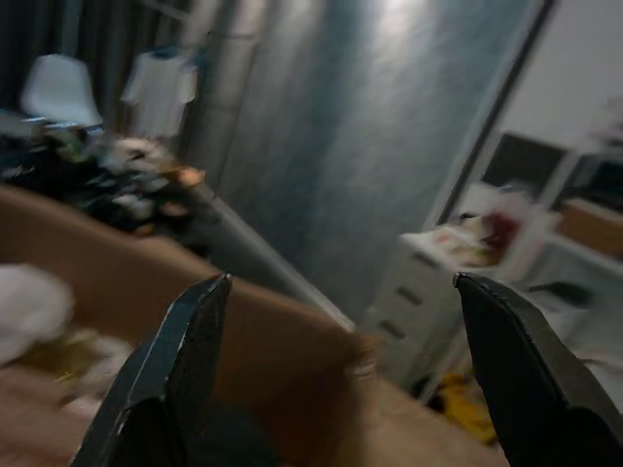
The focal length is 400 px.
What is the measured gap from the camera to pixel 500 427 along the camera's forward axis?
0.274ft

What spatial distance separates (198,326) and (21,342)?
363 mm

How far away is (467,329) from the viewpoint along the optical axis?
10.2cm

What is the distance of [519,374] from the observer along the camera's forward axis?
77 millimetres

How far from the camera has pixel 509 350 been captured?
81 mm

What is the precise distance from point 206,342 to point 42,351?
15.01 inches

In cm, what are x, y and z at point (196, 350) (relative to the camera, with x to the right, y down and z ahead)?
(-2.4, 2.6, 8.2)

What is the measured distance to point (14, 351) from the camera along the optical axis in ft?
1.125

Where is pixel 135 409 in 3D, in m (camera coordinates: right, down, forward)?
(-0.029, 0.030, 0.065)

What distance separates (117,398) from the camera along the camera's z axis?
0.222ft

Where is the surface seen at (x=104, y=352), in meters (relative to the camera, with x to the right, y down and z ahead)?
(-0.211, 0.126, 0.399)

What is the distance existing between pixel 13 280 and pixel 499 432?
0.460m

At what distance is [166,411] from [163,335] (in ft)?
0.052

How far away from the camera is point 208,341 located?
3.57 inches

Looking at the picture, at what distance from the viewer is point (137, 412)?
6.5 centimetres

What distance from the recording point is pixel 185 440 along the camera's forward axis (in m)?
0.075
